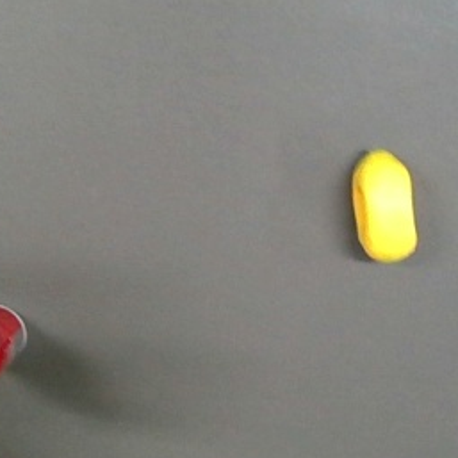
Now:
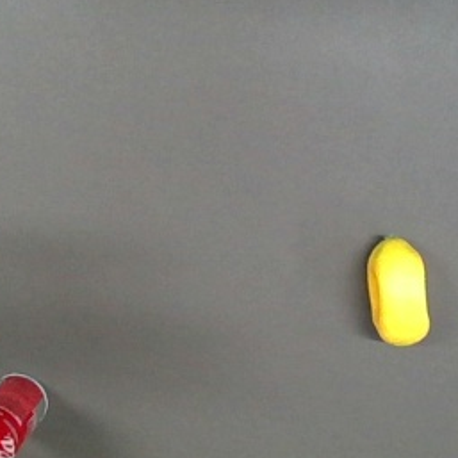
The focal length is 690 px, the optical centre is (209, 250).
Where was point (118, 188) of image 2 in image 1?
[95, 105]
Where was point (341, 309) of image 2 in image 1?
[326, 228]
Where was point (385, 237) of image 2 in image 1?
[370, 150]
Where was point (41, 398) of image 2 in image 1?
[19, 328]
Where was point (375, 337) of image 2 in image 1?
[360, 253]
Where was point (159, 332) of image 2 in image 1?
[140, 256]
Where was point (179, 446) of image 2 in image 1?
[162, 377]
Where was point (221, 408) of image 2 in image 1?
[205, 336]
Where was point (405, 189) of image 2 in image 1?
[389, 101]
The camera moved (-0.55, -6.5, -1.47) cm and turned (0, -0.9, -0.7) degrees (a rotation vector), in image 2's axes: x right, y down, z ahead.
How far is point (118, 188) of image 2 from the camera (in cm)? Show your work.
In image 1: (95, 105)
Lens distortion: small
Without the rotation = (95, 105) rotated by (0, 0.9, 0.7) degrees = (108, 104)
Disparity in y = 104 - 188 = -84 px
Pixels from centre = 104 - 250 = -146 px
Depth = (focal length · move down - pixels from centre · move ahead) / disparity = (690 · (-6.5) - (-146) · (-1.47)) / (-84) = (-4485 - 214.62) / (-84) = -4699.62 / (-84) = 55.9 cm
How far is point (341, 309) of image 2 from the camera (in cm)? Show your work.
In image 1: (326, 228)
Lens distortion: small
Without the rotation = (326, 228) rotated by (0, 0.9, 0.7) degrees = (337, 229)
Disparity in y = 229 - 309 = -80 px
Pixels from centre = 229 - 250 = -21 px
Depth = (focal length · move down - pixels from centre · move ahead) / disparity = (690 · (-6.5) - (-21) · (-1.47)) / (-80) = (-4485 - 30.87) / (-80) = -4515.87 / (-80) = 56.4 cm
